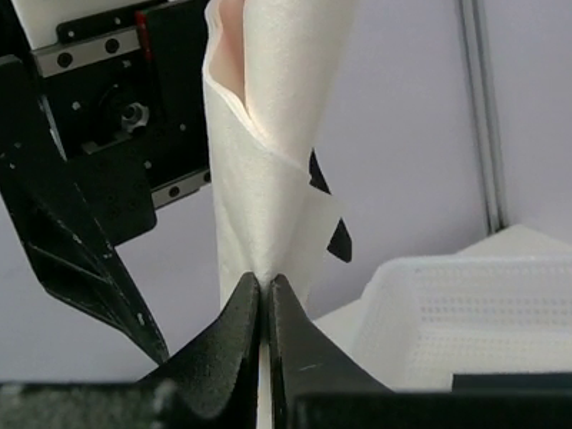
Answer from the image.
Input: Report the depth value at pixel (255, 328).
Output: 0.105 m
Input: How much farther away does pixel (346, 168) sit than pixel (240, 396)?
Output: 0.824 m
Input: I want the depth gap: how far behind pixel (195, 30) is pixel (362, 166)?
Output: 0.655 m
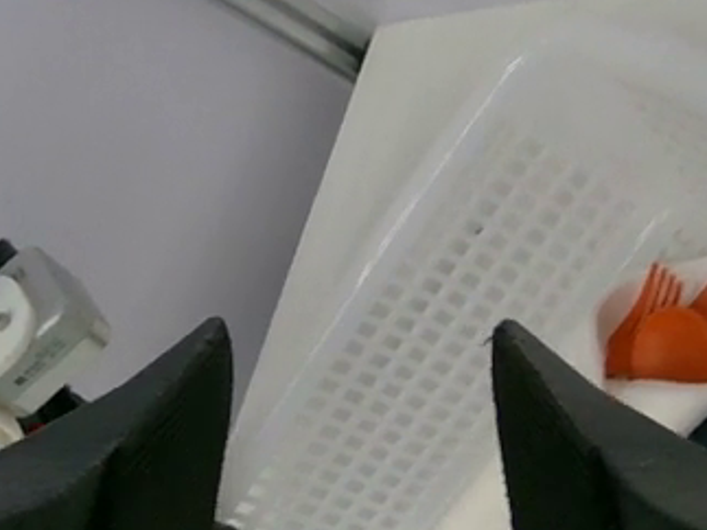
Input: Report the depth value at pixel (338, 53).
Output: 0.641 m
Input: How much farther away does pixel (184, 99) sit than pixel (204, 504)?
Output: 0.467 m
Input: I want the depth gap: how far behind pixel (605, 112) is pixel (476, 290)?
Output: 0.063 m
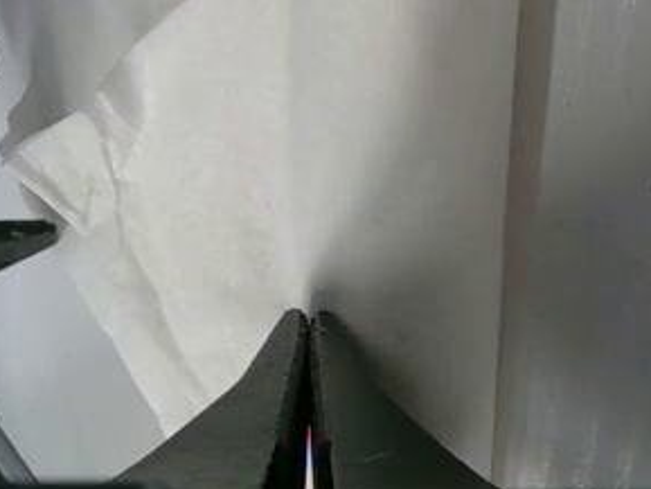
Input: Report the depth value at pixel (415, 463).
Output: 0.085 m
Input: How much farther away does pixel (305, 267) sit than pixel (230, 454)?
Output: 0.067 m
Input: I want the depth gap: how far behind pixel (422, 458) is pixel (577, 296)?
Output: 0.034 m
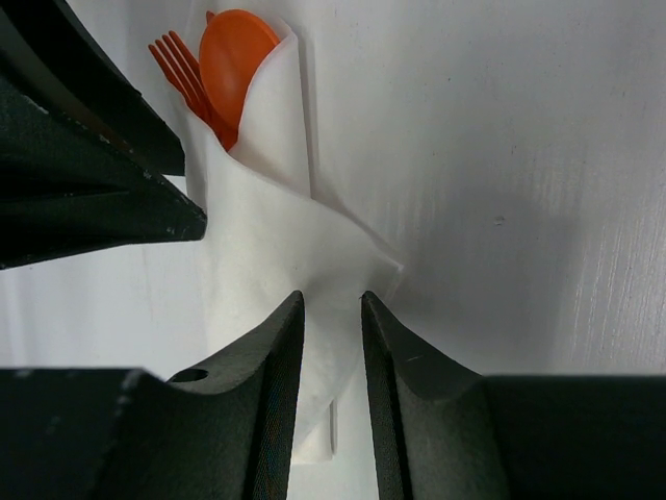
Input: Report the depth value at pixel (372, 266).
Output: 0.150 m
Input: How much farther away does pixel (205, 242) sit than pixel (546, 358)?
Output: 0.066 m
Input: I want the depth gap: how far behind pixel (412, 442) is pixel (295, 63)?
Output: 0.096 m
